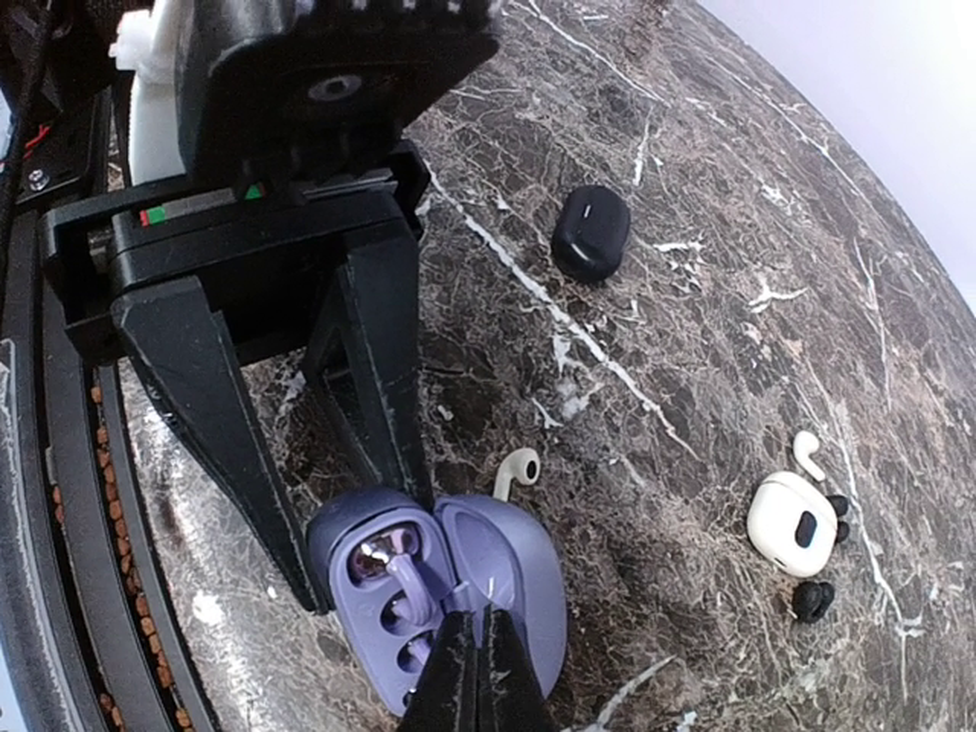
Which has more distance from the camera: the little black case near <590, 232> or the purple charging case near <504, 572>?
little black case
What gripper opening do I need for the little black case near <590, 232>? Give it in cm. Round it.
4
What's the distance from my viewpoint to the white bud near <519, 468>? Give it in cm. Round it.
21
